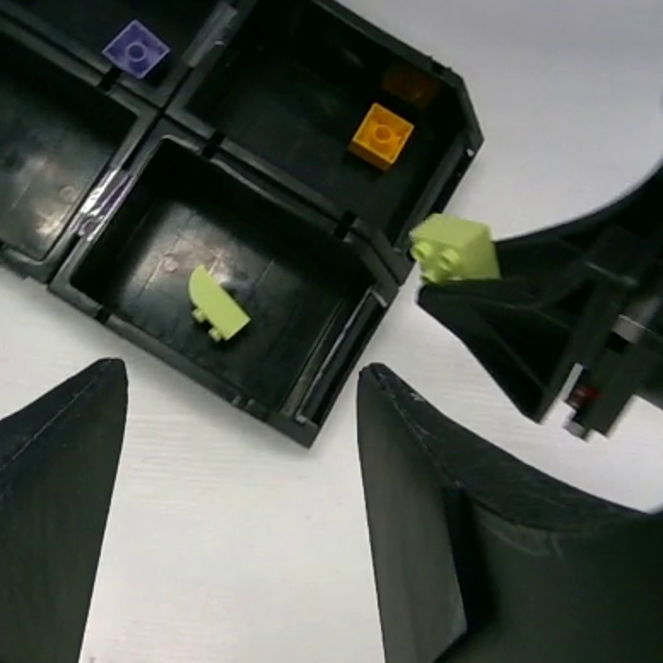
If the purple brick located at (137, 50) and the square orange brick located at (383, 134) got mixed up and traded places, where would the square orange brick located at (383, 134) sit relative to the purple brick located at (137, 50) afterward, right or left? Left.
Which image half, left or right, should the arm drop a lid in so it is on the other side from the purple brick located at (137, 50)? Right.
